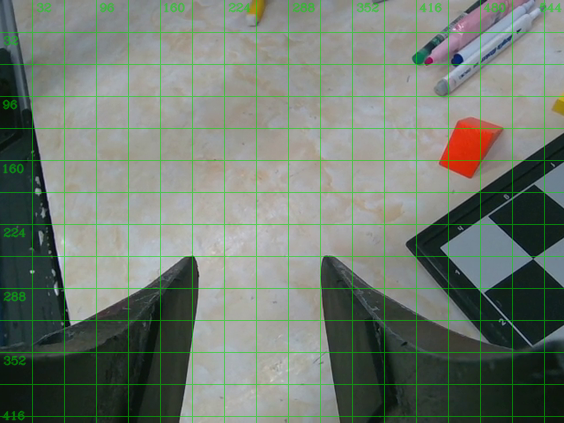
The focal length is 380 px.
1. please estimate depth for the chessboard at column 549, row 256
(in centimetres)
22.5cm
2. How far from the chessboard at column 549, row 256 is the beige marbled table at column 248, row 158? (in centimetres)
23.2cm
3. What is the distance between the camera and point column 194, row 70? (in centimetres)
41.4cm
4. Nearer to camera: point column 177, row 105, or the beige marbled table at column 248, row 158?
the beige marbled table at column 248, row 158
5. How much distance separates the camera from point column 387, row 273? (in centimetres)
26.8cm
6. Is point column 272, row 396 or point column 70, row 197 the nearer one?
point column 272, row 396
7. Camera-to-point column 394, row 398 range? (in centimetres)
6.8cm
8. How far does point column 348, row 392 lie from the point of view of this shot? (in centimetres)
10.2cm
